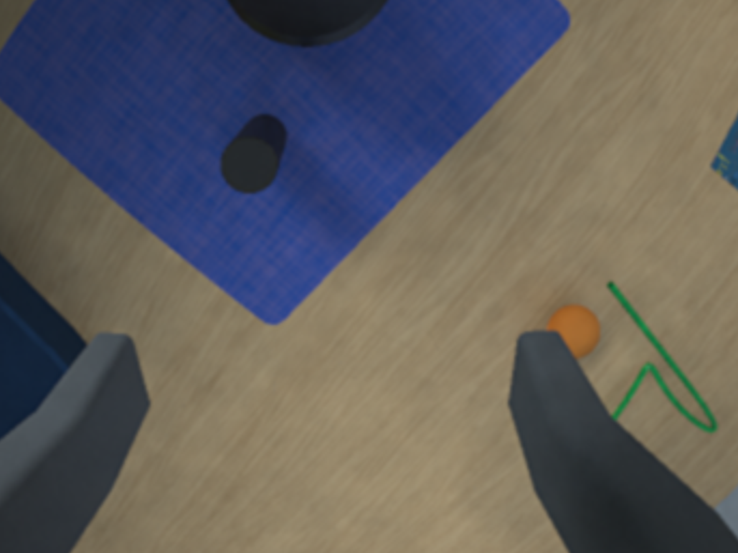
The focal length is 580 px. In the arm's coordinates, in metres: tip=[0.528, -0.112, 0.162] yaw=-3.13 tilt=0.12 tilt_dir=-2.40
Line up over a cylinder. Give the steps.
Cylinder: pixel (254, 153)
Spot straight below the gripper: (318, 140)
Gap right in the picture ≈ -0.029 m
Gap up in the picture ≈ 0.009 m (as if seen from straight overhead; perspective puts the point's pixel below the landing spot)
Picture right, in the arm's axes = (cos(yaw), sin(yaw)) = (cos(-3.13), sin(-3.13)) = (-1.000, -0.012)
Picture up, in the arm's axes = (-sin(yaw), cos(yaw)) = (0.012, -1.000)
Move = gap right · picture right + gap up · picture up = -0.029 · (-1.000, -0.012) + 0.009 · (0.012, -1.000) = (0.029, -0.009) m
Target = tip + move = (0.528, -0.112) + (0.029, -0.009) = (0.557, -0.121) m
Distance to move = √(0.029² + (-0.009)²) = 0.030 m
Lined up before moving (within 0.02 m)? 0.030 ≥ 0.02, so no
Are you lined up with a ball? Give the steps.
Ball: pixel (577, 328)
Spot straight below the gripper: (318, 140)
Gap right in the picture ≈ 0.167 m
Gap up in the picture ≈ -0.123 m
Picture right, in the arm's axes = (cos(yaw), sin(yaw)) = (cos(-3.13), sin(-3.13)) = (-1.000, -0.012)
Picture up, in the arm's axes = (-sin(yaw), cos(yaw)) = (0.012, -1.000)
Move = gap right · picture right + gap up · picture up = 0.167 · (-1.000, -0.012) + (-0.123) · (0.012, -1.000) = (-0.168, 0.121) m
Target = tip + move = (0.528, -0.112) + (-0.168, 0.121) = (0.360, 0.009) m
Distance to move = √((-0.168)² + 0.121²) = 0.207 m
Lined up (within 0.02 m)? 0.207 ≥ 0.02, so no
